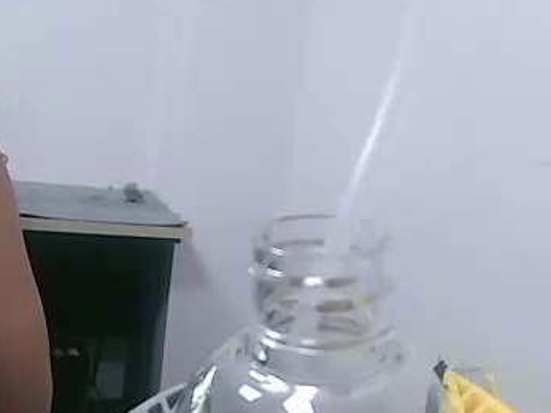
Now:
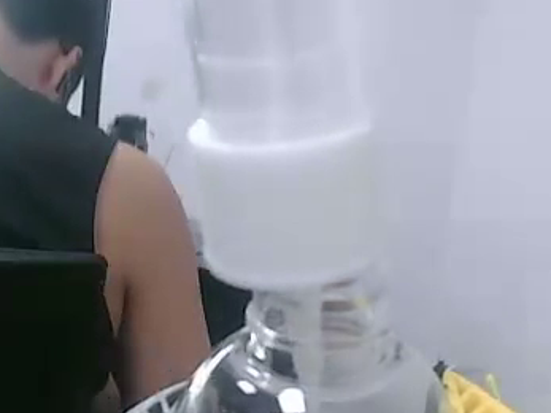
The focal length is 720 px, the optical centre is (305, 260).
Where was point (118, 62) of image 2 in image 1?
out of view
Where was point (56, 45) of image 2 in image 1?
out of view
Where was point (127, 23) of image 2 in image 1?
out of view
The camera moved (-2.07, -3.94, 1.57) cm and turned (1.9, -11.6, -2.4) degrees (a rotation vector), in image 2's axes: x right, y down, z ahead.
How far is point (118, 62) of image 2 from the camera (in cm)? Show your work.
Same point in image 1: out of view, so can't triangulate
Depth by eye ≈ 166.9 cm
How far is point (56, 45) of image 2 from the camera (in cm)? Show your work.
Same point in image 1: out of view, so can't triangulate
Depth by eye ≈ 78.2 cm
